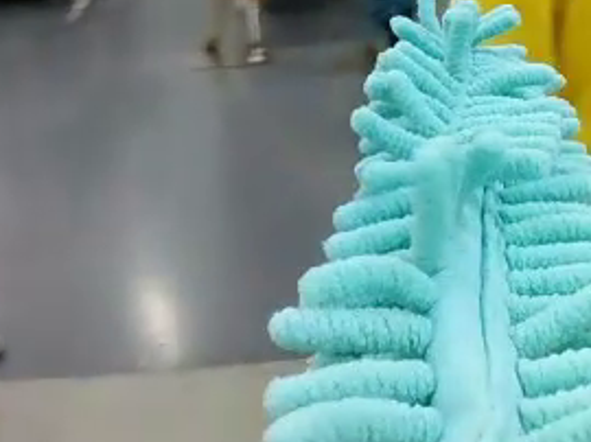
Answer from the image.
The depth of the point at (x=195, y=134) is 301.9 centimeters.
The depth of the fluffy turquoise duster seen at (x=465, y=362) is 9.9 centimeters.
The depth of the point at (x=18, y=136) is 309.2 centimeters.
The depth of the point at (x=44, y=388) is 195.6 centimeters.
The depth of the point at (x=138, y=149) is 295.2 centimeters.
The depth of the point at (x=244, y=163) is 284.5 centimeters.
